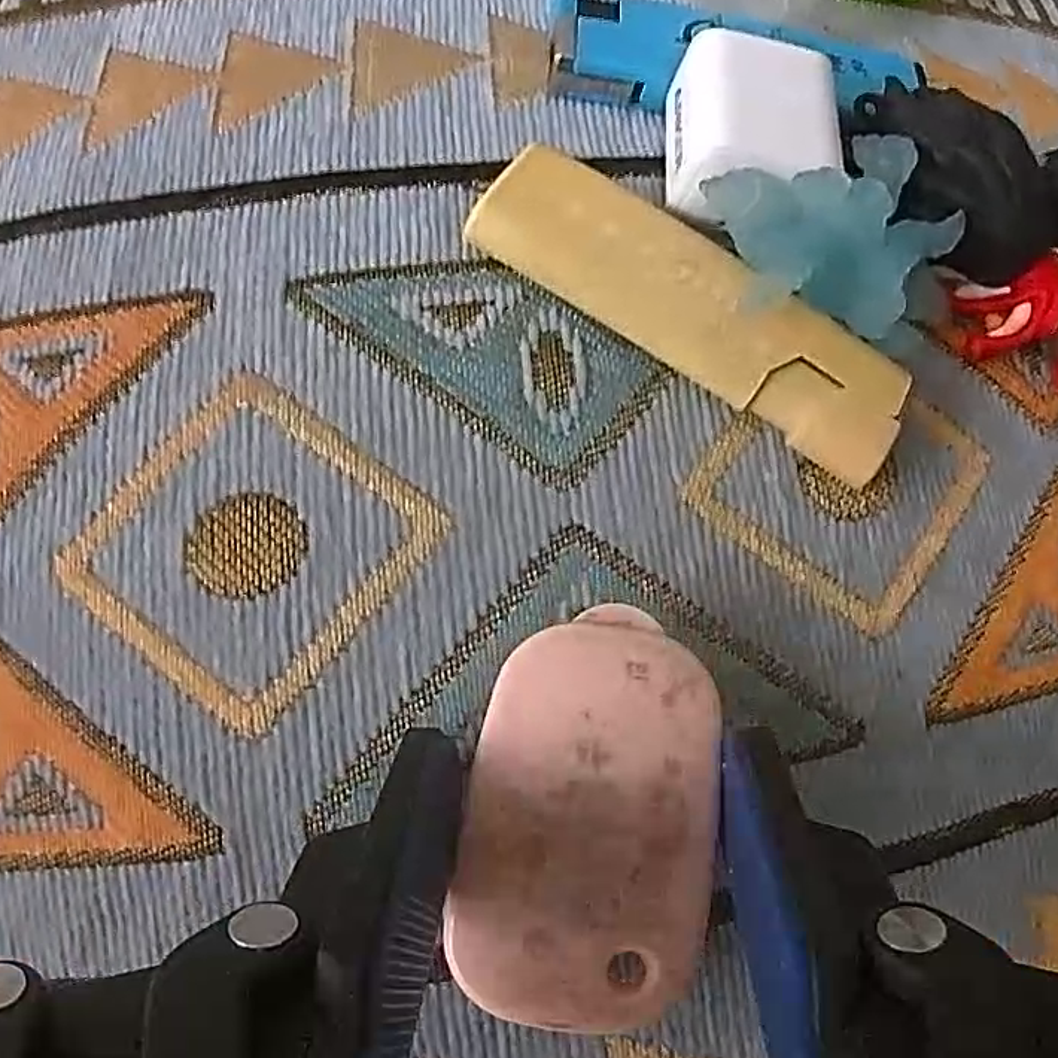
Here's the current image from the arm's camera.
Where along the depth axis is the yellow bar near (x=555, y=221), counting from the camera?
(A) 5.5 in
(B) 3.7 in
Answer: A
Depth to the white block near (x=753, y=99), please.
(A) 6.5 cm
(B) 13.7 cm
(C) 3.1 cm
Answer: B
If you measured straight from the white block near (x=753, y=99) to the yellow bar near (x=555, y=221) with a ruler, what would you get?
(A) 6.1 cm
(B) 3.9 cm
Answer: B
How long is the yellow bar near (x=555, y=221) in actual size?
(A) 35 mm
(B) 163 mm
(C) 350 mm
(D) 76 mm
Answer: D
